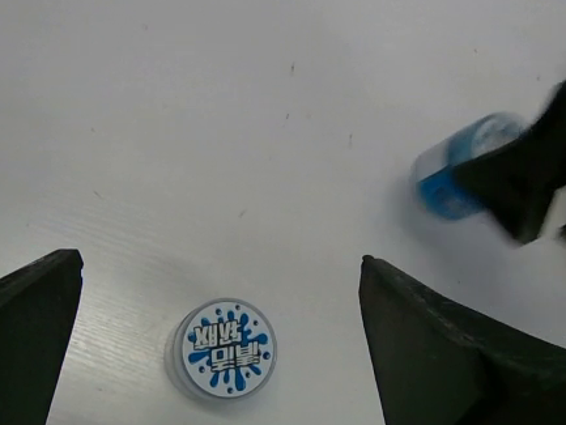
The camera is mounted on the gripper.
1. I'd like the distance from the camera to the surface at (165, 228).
Approx. 399 millimetres
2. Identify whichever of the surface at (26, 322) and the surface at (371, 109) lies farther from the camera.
The surface at (371, 109)
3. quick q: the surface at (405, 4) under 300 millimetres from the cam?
No
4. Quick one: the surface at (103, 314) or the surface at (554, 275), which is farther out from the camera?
The surface at (554, 275)
